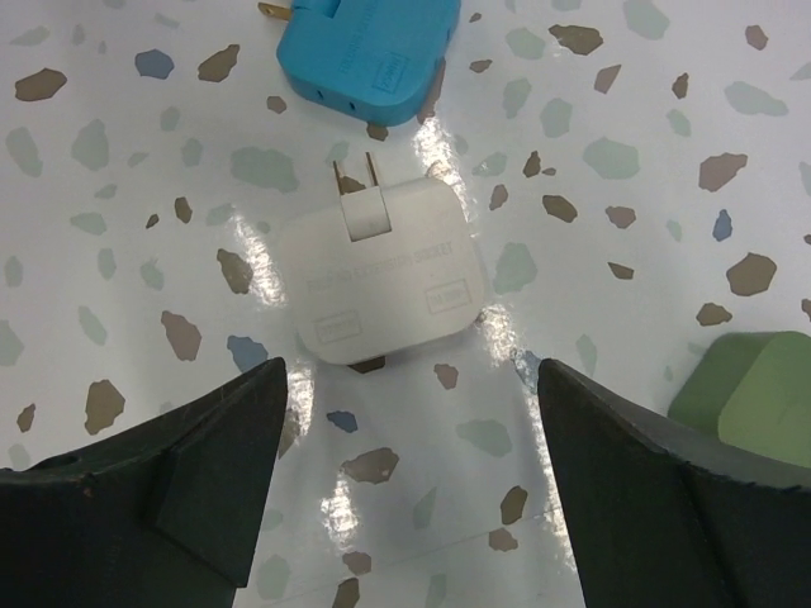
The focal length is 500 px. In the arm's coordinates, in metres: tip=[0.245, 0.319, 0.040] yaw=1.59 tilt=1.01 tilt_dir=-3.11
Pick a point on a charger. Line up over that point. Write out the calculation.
Charger: at (361, 57)
Spot straight below the gripper: (413, 373)
Error right in the image: about -0.018 m
Error up in the image: about 0.110 m
Image right, in the arm's axes = (cos(yaw), sin(yaw)) = (cos(1.59), sin(1.59)) = (-0.019, 1.000)
Image up, in the arm's axes = (-sin(yaw), cos(yaw)) = (-1.000, -0.019)
Move = error right * image right + error up * image up = -0.018 * (-0.019, 1.000) + 0.110 * (-1.000, -0.019) = (-0.110, -0.020) m
New position = tip + move = (0.245, 0.319) + (-0.110, -0.020) = (0.135, 0.299) m
Length of the move = sqrt((-0.110)^2 + (-0.020)^2) = 0.112 m
Lined up to begin with (within 0.02 m)? 0.112 >= 0.02, so no
